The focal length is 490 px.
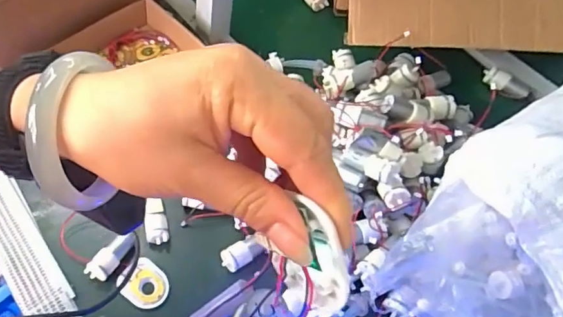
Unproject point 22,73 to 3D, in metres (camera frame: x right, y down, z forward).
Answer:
(-0.115, -0.038, 0.197)

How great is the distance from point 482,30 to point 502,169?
334mm

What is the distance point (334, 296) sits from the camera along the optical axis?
21.3 centimetres

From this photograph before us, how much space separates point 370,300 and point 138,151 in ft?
1.476

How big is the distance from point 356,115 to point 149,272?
313mm

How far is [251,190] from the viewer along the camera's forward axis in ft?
0.625

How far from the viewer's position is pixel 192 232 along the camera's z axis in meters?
0.600

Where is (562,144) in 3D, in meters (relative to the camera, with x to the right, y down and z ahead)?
(0.237, -0.013, 0.485)

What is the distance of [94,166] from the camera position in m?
0.190

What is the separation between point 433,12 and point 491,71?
138 millimetres

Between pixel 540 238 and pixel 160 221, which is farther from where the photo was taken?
pixel 160 221

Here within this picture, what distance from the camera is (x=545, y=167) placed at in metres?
0.472

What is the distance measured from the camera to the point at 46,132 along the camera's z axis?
0.640 feet

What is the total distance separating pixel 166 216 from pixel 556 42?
58.3 centimetres

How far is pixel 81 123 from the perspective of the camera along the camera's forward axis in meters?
0.183

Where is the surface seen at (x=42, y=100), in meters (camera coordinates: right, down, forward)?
(-0.105, -0.026, 0.196)

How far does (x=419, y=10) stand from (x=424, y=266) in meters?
0.359

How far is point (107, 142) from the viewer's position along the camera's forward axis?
0.182 m

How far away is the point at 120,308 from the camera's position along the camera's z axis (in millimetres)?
534
